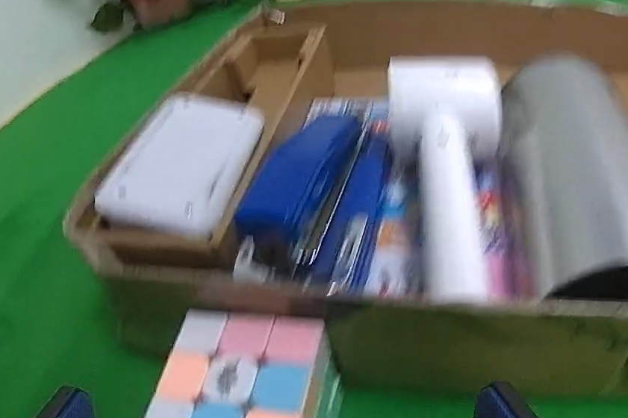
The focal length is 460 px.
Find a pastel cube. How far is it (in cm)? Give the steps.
Location: (246, 333)
Endpoints: (222, 332), (268, 339)
Size in the image = sqrt((268 - 222)**2 + (339 - 332)**2) = 47 px
Real size ~ 1.7 cm
Depth = focal length * real size / size in the image = 460 * 1.7 / 47 = 16.6 cm
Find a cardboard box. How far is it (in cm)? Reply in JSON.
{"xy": [403, 342], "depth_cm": 15.5}
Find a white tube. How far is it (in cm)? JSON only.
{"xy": [453, 255], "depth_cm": 14.8}
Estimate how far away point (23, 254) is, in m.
0.335
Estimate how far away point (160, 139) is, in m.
0.234
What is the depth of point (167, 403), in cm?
14.6
